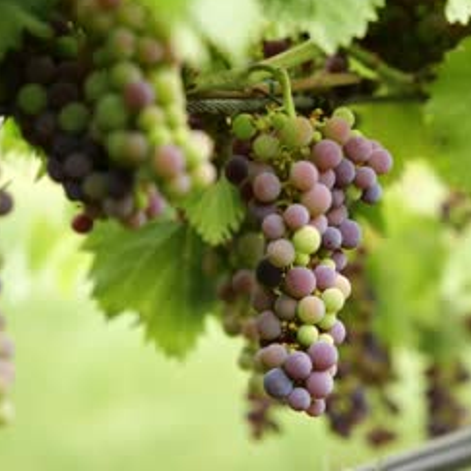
Would you mind estimating how wide the leaf with lobes at (154, 280) is (m)?

0.086

How far away from the viewer does the leaf with lobes at (154, 280) sit (m)?

1.182

distance camera the grape stem at (243, 72)
Measure in m.

1.074

